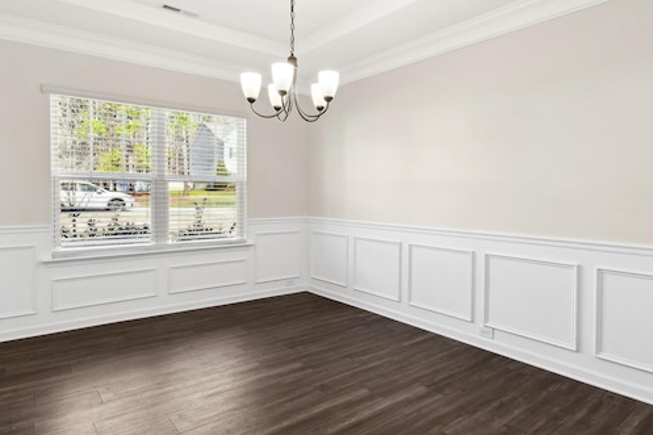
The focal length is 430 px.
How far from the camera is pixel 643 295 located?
107 inches

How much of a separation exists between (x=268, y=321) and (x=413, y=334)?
144cm

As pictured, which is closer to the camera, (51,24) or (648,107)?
(648,107)

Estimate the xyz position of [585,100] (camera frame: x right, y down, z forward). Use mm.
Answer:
(1813, -820, 2940)

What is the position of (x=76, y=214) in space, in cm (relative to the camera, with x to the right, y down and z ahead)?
(-234, -3, 415)

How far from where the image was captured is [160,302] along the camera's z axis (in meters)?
4.63

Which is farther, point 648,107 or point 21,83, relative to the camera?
point 21,83

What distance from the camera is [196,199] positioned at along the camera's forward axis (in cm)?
482

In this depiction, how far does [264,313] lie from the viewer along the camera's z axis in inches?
185

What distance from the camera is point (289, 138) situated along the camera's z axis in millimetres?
5410

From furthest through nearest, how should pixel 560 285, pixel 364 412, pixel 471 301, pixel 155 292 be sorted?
pixel 155 292 → pixel 471 301 → pixel 560 285 → pixel 364 412

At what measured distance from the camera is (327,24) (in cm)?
404

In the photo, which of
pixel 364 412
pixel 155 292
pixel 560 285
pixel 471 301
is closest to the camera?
pixel 364 412

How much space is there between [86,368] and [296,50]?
3.42m

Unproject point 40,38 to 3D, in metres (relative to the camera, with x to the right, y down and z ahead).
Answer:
(-2.49, -1.56, 3.80)

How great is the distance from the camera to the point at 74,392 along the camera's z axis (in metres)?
2.91

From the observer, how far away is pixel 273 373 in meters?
3.18

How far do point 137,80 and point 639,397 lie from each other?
4874 millimetres

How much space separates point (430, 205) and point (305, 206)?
2.00m

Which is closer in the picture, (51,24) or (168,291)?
(51,24)

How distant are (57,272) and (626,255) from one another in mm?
4577

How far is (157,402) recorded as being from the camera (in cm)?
276

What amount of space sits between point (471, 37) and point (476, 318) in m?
2.41
